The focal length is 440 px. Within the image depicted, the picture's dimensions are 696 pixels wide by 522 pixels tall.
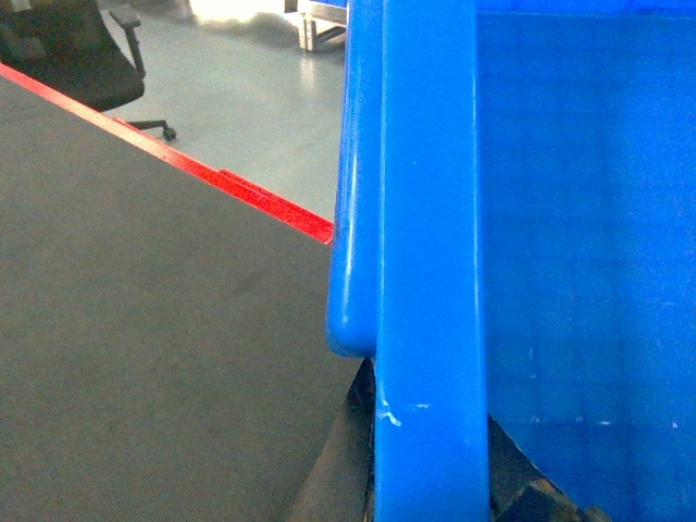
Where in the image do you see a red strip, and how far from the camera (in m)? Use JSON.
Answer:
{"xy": [273, 207], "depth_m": 0.585}

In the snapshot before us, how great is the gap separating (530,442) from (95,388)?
37.0cm

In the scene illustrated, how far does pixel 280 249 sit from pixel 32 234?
32.1 cm

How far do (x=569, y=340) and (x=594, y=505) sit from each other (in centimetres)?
7.4

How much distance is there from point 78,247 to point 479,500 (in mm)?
599

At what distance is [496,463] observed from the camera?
0.065m

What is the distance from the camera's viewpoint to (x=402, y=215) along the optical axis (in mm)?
66

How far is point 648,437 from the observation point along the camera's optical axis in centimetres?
20.4

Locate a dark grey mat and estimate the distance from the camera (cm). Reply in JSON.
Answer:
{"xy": [141, 325], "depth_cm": 44.5}

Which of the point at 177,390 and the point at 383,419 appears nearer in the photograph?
the point at 383,419

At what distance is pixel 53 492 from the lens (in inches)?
12.34

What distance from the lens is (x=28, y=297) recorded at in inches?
18.50

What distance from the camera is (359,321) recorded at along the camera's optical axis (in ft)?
0.228

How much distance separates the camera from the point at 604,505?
19.7 centimetres

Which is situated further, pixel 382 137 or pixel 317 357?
pixel 317 357

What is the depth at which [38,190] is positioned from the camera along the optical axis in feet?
2.024

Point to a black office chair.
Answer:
(75, 56)

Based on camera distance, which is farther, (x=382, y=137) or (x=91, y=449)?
(x=91, y=449)

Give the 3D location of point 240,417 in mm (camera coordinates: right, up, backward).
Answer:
(-98, -123, -368)

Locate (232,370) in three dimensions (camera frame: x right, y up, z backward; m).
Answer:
(-0.116, -0.092, -0.402)
